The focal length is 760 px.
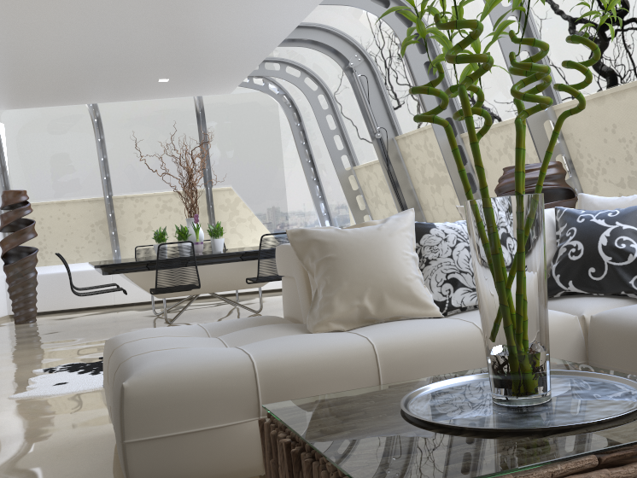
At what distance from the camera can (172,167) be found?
11928mm

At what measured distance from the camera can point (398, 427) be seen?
177 centimetres

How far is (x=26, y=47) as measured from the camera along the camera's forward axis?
732 cm

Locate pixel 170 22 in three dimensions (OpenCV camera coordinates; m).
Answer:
(-1.34, -1.96, 6.88)

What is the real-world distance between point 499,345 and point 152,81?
8140mm

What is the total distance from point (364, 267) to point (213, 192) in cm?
903

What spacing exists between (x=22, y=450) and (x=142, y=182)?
866cm

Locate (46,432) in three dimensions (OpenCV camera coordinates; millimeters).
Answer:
(-1382, 983, 3931)

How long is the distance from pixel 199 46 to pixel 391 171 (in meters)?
2.68

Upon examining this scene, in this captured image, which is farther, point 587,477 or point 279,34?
point 279,34

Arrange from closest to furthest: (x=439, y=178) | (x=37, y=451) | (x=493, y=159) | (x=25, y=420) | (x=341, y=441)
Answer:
(x=341, y=441) → (x=37, y=451) → (x=25, y=420) → (x=493, y=159) → (x=439, y=178)

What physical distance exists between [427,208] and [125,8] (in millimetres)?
4126

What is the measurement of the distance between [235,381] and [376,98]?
664 cm

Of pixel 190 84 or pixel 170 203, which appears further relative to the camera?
pixel 170 203

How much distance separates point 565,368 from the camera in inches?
88.2

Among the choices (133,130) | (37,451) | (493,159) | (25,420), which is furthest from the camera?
(133,130)

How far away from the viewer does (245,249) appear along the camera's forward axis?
28.5 ft

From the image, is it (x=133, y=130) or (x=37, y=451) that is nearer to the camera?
(x=37, y=451)

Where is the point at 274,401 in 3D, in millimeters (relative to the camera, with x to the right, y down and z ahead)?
(-153, 569, 2674)

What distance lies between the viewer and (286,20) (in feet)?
23.4

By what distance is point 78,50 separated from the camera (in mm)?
7596

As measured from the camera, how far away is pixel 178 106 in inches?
456

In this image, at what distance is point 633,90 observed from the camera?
518 cm
